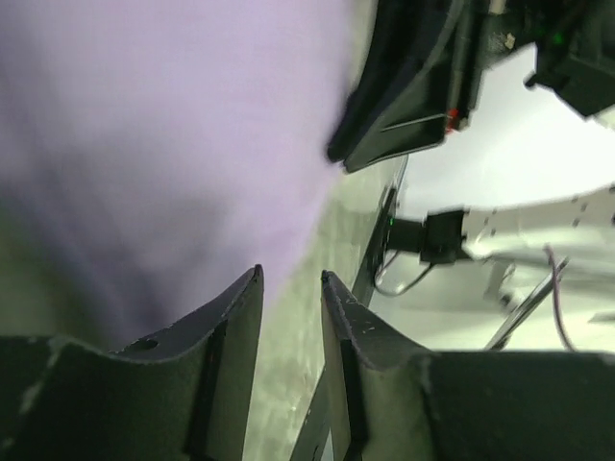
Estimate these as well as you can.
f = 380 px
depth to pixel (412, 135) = 26.8 centimetres
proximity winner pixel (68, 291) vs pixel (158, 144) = pixel (68, 291)
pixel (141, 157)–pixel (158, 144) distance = 0.9 centimetres
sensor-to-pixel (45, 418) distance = 3.1 centimetres
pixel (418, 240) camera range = 62.9 centimetres
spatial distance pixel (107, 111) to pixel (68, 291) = 5.8 centimetres
